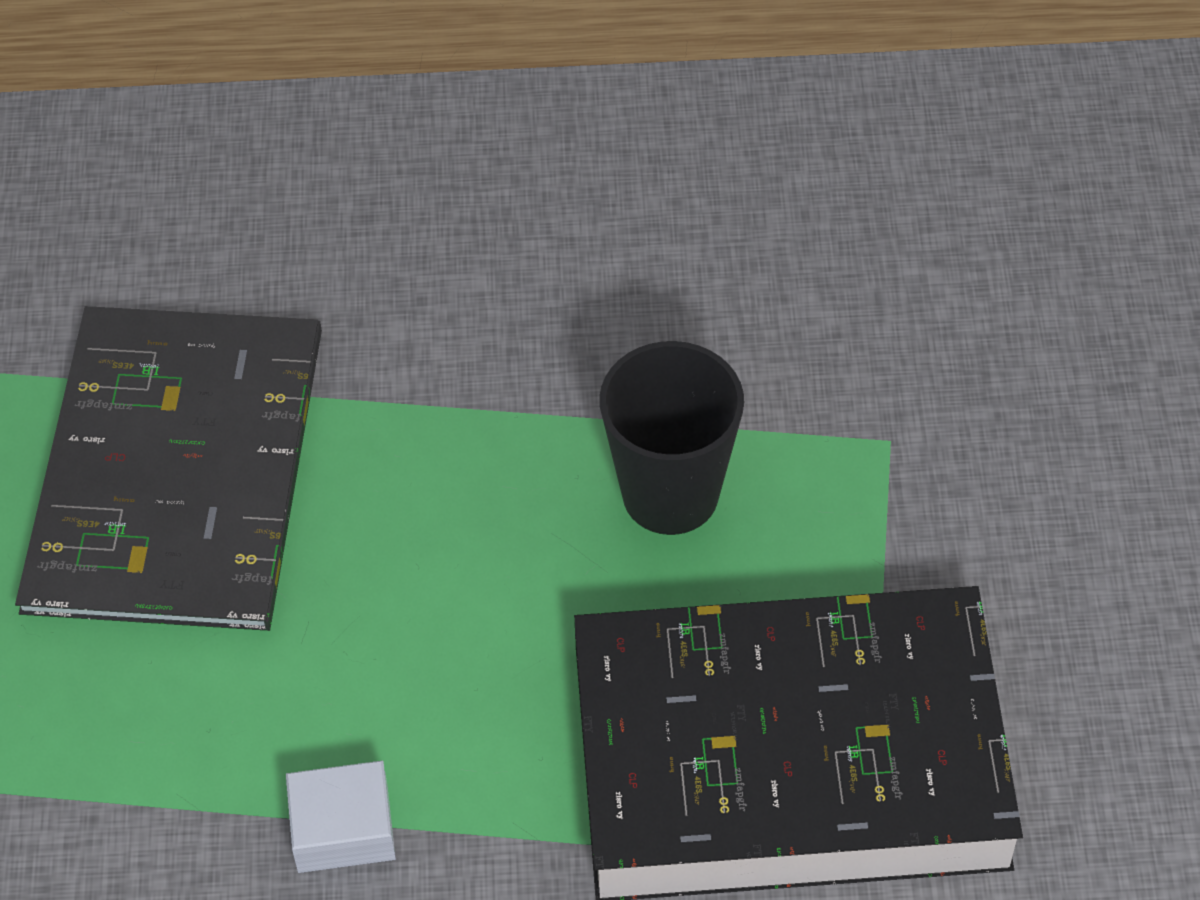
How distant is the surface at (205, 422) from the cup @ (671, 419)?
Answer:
0.22 meters.
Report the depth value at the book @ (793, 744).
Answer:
1.16 meters.
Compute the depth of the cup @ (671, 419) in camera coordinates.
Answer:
1.26 meters.
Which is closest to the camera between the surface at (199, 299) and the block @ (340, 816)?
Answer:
The block @ (340, 816).
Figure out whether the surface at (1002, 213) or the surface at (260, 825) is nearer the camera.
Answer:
The surface at (260, 825).
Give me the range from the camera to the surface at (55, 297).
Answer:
1.34 meters.
